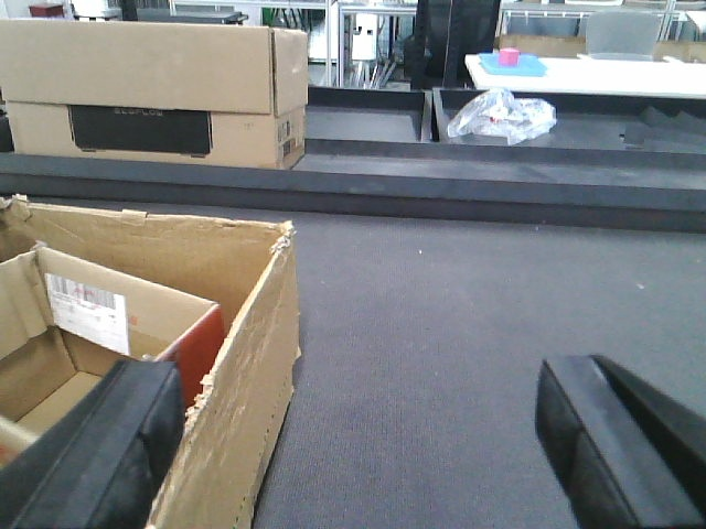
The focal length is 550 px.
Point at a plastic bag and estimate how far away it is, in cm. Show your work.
Location: (493, 115)
Edges: (460, 110), (554, 123)
Size in pixels = sqrt((554 - 460)^2 + (123 - 110)^2) = 95 px
True size ≈ 26.2 cm
Distance = focal length * true size / size in pixels = 550 * 26.2 / 95 = 151.7 cm
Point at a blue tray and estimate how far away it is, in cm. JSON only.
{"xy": [527, 66], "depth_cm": 211.8}
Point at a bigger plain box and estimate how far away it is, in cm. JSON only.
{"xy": [236, 263], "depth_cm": 50.1}
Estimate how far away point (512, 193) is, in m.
0.876
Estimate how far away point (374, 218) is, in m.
0.911
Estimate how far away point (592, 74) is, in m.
2.074
